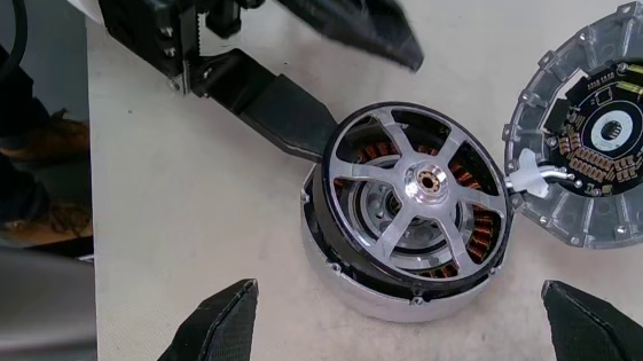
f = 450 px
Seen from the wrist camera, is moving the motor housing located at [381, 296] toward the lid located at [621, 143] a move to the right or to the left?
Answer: right
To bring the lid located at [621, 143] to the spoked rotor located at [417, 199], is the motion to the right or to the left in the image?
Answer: left
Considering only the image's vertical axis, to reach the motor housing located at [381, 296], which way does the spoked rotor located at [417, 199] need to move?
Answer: down
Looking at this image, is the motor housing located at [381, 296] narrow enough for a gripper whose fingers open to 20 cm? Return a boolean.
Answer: true
